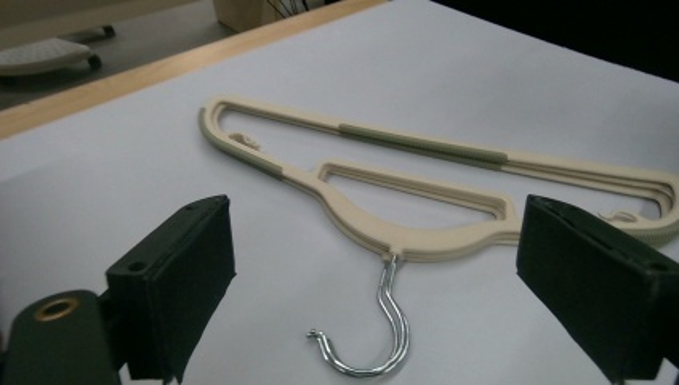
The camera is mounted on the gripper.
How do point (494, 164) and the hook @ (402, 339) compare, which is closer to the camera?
hook @ (402, 339)

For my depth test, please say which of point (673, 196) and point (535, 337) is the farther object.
point (673, 196)

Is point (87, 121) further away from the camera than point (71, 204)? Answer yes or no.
Yes.

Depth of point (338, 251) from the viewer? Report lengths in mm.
246

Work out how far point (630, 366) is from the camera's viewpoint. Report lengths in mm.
64

